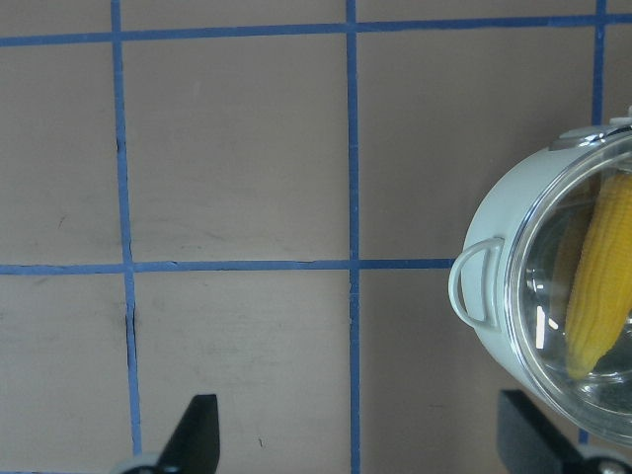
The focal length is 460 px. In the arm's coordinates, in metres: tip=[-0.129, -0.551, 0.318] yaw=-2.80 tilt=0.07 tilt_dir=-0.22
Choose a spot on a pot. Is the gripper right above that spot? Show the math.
Pot: pixel (508, 285)
Where the gripper would land: (347, 272)
Offset right in the image ≈ 0.117 m
Offset up in the image ≈ 0.009 m, after correcting for the viewing angle (in raw pixels, the point is below the landing spot)
Image right, in the arm's axes = (cos(yaw), sin(yaw)) = (cos(-2.80), sin(-2.80)) = (-0.942, -0.335)
Image up, in the arm's axes = (-sin(yaw), cos(yaw)) = (0.335, -0.942)
Move = offset right × image right + offset up × image up = 0.117 × (-0.942, -0.335) + 0.009 × (0.335, -0.942) = (-0.107, -0.048) m
Target = tip + move = (-0.129, -0.551) + (-0.107, -0.048) = (-0.236, -0.599) m
Length of the move = √((-0.107)² + (-0.048)²) = 0.117 m
Lined up (within 0.02 m)? 0.117 ≥ 0.02, so no
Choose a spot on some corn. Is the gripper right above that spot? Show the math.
Corn: pixel (599, 303)
Where the gripper would land: (347, 272)
Offset right in the image ≈ 0.209 m
Offset up in the image ≈ -0.014 m
Image right, in the arm's axes = (cos(yaw), sin(yaw)) = (cos(-2.80), sin(-2.80)) = (-0.942, -0.335)
Image up, in the arm's axes = (-sin(yaw), cos(yaw)) = (0.335, -0.942)
Move = offset right × image right + offset up × image up = 0.209 × (-0.942, -0.335) + (-0.014) × (0.335, -0.942) = (-0.202, -0.057) m
Target = tip + move = (-0.129, -0.551) + (-0.202, -0.057) = (-0.331, -0.608) m
Length of the move = √((-0.202)² + (-0.057)²) = 0.210 m
Lined up (within 0.02 m)? 0.210 ≥ 0.02, so no
